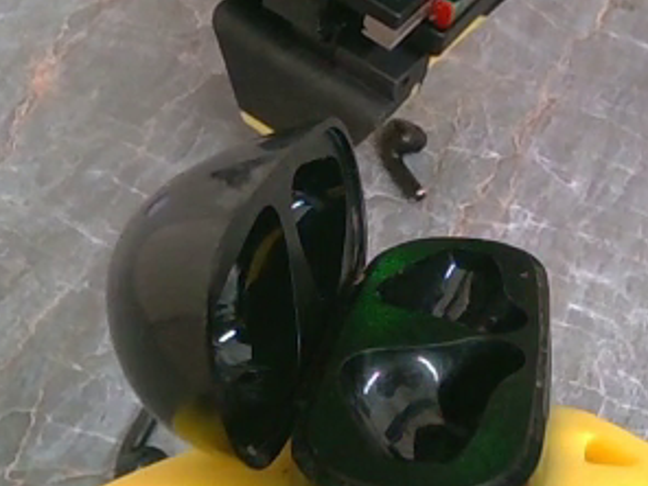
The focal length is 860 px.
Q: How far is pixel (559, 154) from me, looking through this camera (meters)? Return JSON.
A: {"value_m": 0.316}
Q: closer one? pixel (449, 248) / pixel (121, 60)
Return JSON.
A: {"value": "pixel (449, 248)"}
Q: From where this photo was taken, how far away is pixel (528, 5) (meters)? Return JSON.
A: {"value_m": 0.349}
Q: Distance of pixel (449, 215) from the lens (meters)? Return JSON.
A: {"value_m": 0.304}
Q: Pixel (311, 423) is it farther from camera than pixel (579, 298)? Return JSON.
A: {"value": false}
